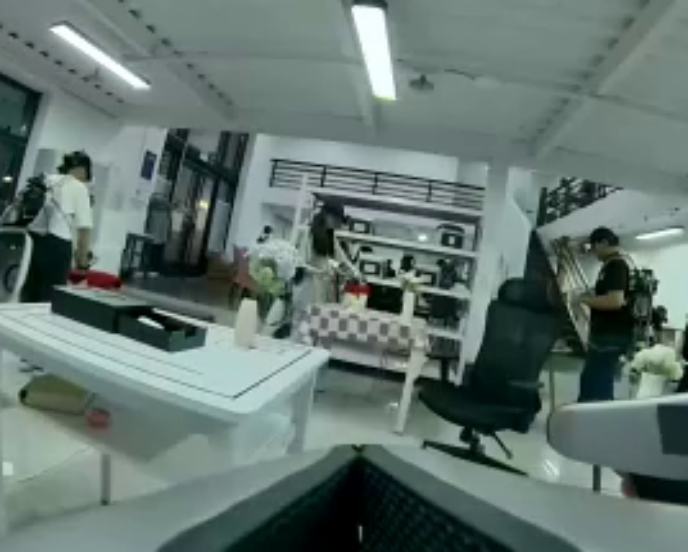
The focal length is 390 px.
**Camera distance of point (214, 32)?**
299.8cm

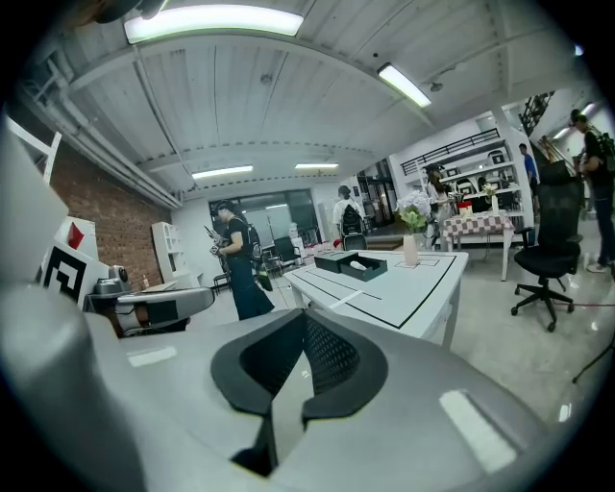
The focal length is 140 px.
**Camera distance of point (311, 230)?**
488.0cm

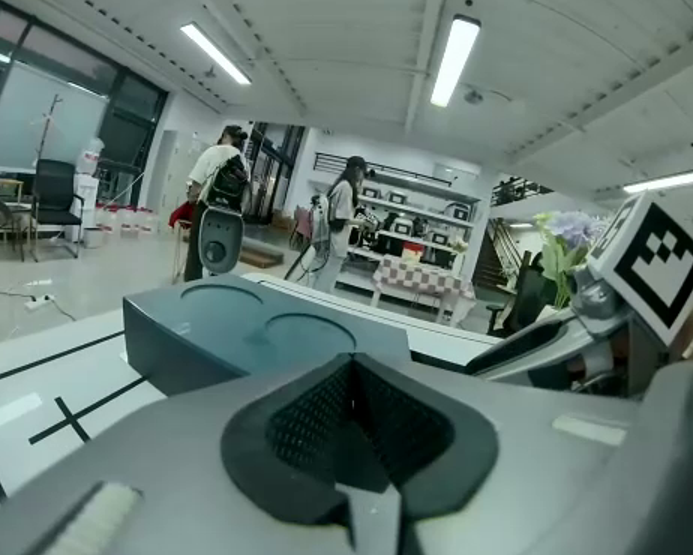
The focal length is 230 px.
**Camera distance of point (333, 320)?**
24.1cm

